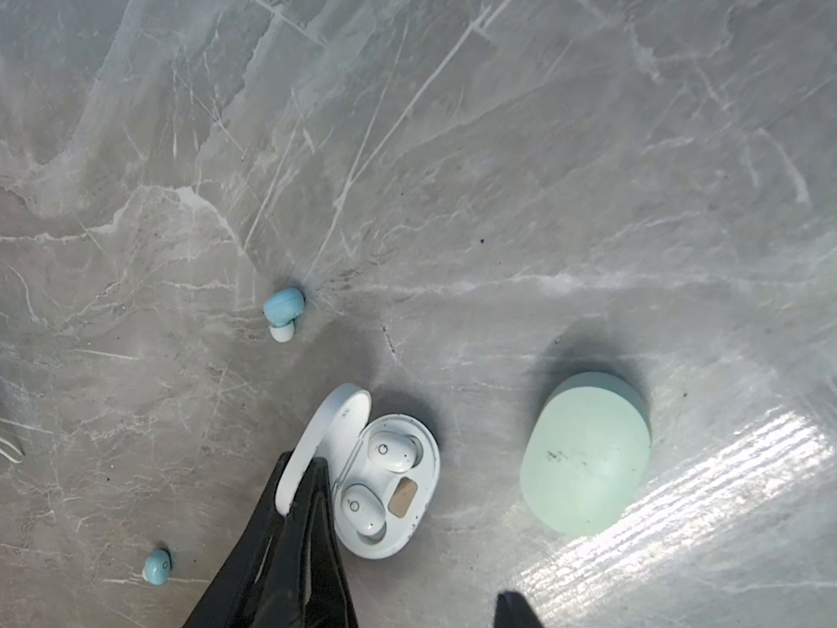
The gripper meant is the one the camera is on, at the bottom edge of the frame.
How far ahead along the tool axis is the pale blue earbud at pixel (283, 307) from the TCP? In inches, please. Roughly is fine. Write numbers in words.
Answer:
seven inches
What is the lateral distance, with direction, from the gripper tips to the pale blue earbud at pixel (283, 307)? In inches, please. Roughly is fine. Write numbers in words.
Answer:
two inches to the left
Along the approach vector, what's the offset from the TCP to the white charging case at pixel (414, 508)? In inches, please. Roughly is fine. Write numbers in words.
Answer:
four inches
